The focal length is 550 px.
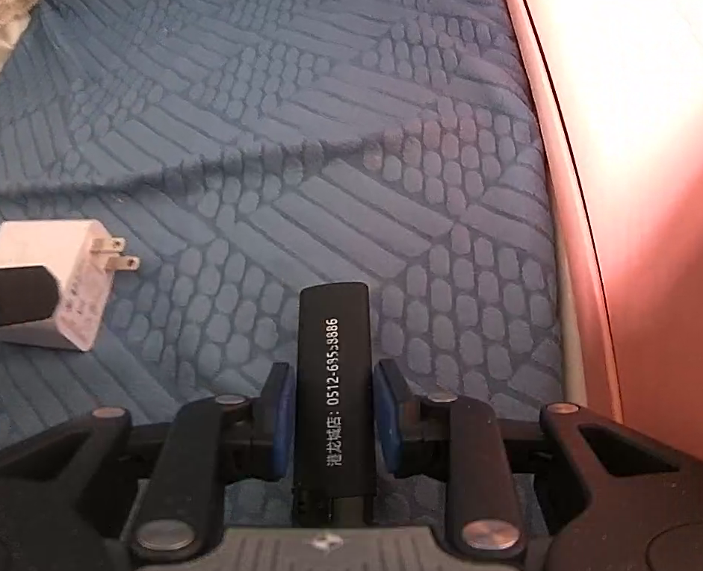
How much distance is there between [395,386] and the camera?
11.4cm

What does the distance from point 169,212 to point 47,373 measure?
89 millimetres

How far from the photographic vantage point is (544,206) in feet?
0.703

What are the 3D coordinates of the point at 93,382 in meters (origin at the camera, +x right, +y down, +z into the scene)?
(-0.100, 0.040, 0.198)

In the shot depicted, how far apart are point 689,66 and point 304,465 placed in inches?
4.72

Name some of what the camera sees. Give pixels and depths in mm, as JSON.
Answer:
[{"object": "pink-white box", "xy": [656, 154], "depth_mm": 114}]

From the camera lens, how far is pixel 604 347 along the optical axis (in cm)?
15.3

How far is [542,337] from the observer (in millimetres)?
189

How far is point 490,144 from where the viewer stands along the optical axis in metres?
0.232

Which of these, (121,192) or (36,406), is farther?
(121,192)

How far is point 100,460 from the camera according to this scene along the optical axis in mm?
71

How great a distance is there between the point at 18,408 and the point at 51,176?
0.421ft

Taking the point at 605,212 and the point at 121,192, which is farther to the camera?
the point at 121,192

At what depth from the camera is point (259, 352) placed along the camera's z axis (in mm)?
197

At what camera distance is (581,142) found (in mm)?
177

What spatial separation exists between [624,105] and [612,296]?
0.182 ft

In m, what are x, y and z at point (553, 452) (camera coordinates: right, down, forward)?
(0.032, 0.027, 0.082)

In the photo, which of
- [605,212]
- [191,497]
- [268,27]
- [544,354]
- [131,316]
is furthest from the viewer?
[268,27]
